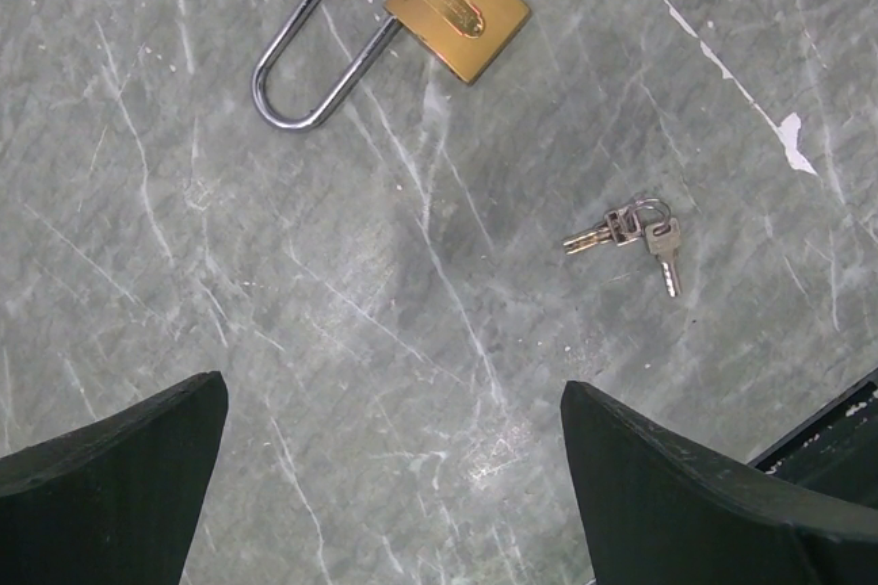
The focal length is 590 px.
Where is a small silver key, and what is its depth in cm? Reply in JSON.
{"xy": [664, 236], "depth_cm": 30.1}
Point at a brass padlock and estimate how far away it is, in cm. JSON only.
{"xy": [464, 23], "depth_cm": 27.9}
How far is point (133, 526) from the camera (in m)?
0.102
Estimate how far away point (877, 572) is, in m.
0.049
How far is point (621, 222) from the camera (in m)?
0.302
